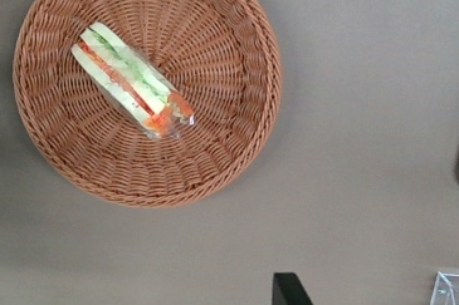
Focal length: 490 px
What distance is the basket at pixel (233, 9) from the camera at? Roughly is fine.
around 53 centimeters
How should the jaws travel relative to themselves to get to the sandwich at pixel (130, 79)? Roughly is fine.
left by 5 centimeters; up by 4 centimeters; forward by 33 centimeters
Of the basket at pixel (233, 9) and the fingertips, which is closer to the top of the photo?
the basket at pixel (233, 9)
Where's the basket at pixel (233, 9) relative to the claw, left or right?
right
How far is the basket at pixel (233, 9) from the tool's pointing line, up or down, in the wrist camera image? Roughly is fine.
up by 11 centimeters
